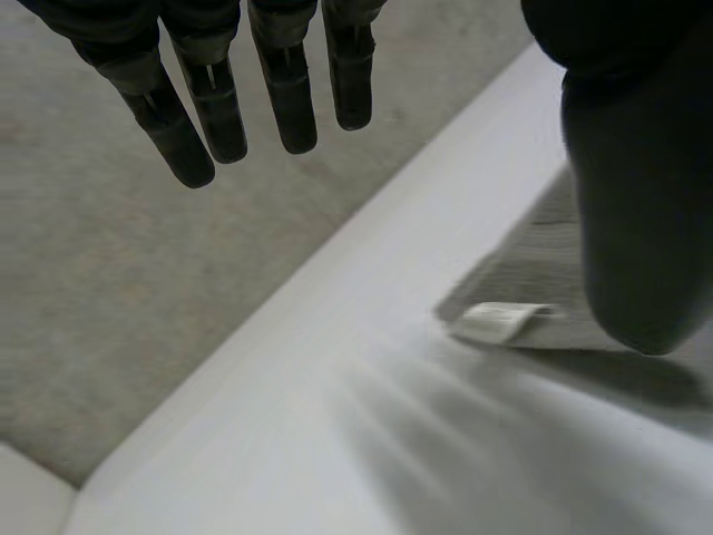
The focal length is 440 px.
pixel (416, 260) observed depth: 49 cm
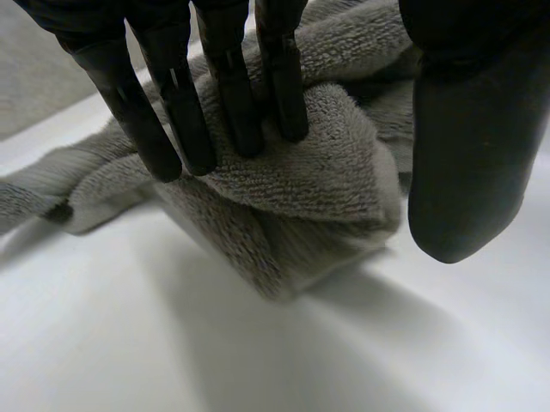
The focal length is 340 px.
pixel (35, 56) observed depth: 56 cm
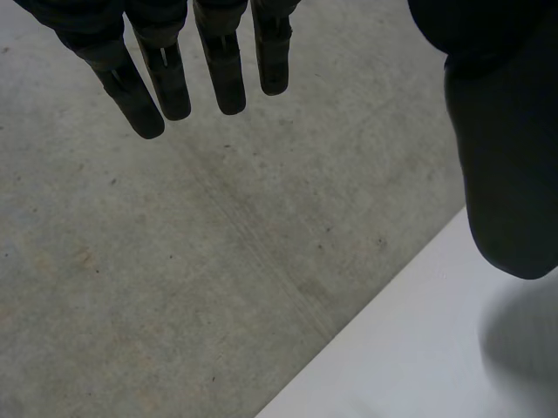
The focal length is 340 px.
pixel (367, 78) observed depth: 78 cm
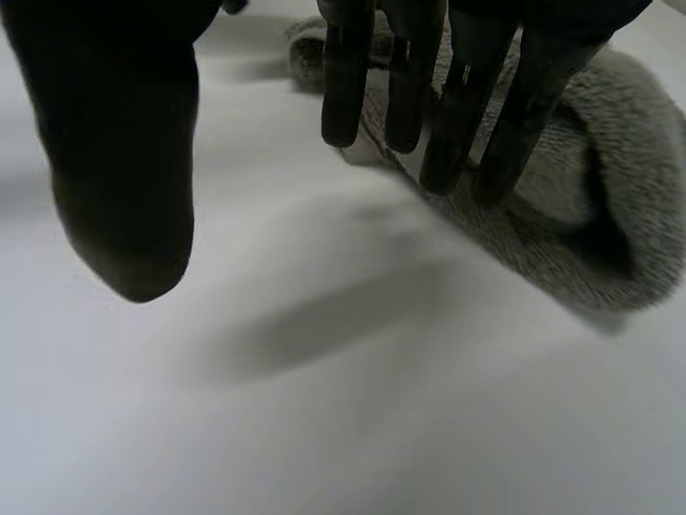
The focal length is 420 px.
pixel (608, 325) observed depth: 26 cm
